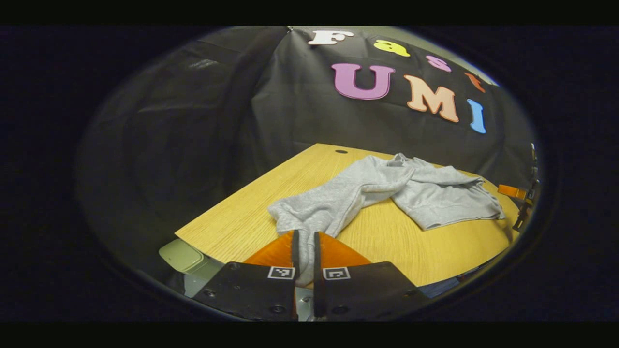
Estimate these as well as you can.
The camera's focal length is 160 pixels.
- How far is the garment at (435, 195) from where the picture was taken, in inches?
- I'd say 10.8 inches.
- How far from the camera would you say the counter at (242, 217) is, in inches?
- Roughly 8.4 inches.
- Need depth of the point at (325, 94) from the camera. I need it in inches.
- Close to 28.4 inches.
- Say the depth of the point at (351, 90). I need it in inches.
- Depth: 26.8 inches.
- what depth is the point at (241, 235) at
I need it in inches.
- Somewhere near 6.9 inches.
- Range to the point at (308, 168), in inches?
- Somewhere near 17.8 inches.
